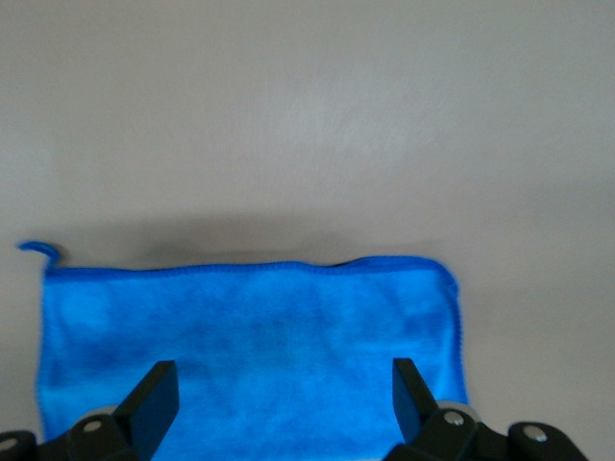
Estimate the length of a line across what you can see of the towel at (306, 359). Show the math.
Actual size ≈ 28.1 cm
Edge pixels: (40, 349), (461, 365)
Apparent size = √((461 - 40)² + (365 - 349)²) = 421 px
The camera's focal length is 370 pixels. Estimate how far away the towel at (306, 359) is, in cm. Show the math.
Distance = focal length · actual size / apparent size = 370 · 28.1 / 421 = 24.7 cm
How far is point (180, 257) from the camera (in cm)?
24.3
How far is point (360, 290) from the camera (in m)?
0.244
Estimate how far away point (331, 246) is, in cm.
24.7
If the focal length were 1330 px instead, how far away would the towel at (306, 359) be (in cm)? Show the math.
Distance = focal length · actual size / apparent size = 1330 · 28.1 / 421 = 88.8 cm
